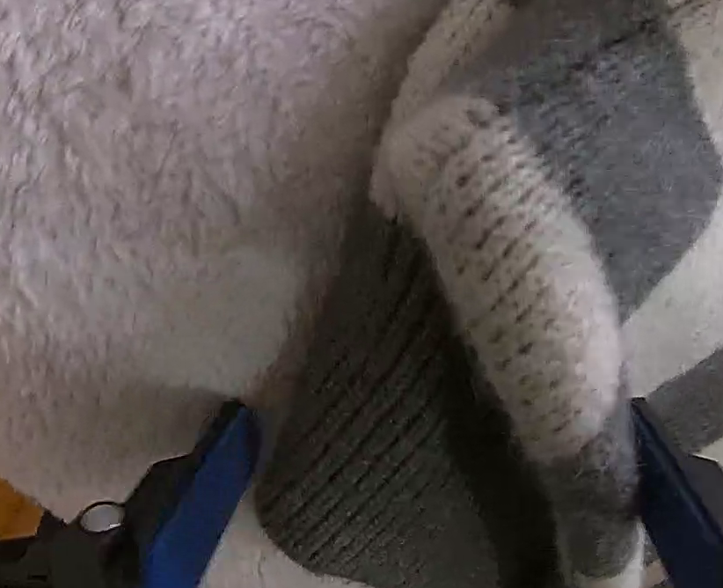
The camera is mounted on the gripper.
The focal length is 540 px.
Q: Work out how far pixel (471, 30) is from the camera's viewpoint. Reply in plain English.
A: Measured from the camera, pixel (471, 30) is 10.9 cm away.
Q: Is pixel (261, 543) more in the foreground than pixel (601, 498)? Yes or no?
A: no
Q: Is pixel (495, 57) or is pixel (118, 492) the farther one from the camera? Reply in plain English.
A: Comparing pixel (495, 57) with pixel (118, 492), the object at greater depth is pixel (118, 492).
